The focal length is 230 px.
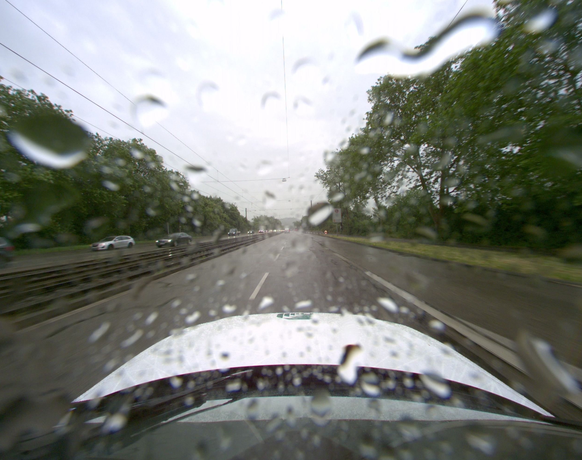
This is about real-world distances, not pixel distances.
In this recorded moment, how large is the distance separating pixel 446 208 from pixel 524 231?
291 inches

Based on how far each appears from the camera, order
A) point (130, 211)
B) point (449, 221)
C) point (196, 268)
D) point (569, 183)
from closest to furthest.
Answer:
1. point (196, 268)
2. point (569, 183)
3. point (449, 221)
4. point (130, 211)

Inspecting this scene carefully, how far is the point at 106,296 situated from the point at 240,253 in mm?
9576

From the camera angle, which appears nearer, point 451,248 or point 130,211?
point 451,248

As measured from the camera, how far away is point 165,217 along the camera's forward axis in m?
44.6

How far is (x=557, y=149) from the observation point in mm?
8434

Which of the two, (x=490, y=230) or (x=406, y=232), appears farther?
(x=406, y=232)

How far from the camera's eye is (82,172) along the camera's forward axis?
25.0m

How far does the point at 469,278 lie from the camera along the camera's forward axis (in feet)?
22.0

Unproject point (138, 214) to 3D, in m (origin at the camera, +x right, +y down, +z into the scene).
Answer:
(-27.08, -2.78, 40.15)

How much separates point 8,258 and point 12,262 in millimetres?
424

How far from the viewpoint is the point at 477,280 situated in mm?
6529

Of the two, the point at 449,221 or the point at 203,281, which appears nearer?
the point at 203,281

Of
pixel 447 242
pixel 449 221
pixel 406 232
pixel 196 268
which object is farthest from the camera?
pixel 406 232

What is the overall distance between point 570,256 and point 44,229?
44500 mm

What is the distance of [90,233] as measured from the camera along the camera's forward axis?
117ft

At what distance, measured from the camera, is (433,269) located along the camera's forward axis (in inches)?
327

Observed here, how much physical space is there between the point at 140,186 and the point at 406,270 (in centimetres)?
4387

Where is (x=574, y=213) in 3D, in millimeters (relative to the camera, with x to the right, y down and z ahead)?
(15674, -896, 12336)

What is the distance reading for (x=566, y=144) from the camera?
7.92 metres

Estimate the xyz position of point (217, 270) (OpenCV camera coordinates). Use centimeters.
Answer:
(-279, 150, 852)

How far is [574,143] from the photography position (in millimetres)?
8191

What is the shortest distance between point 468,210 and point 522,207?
2.90m
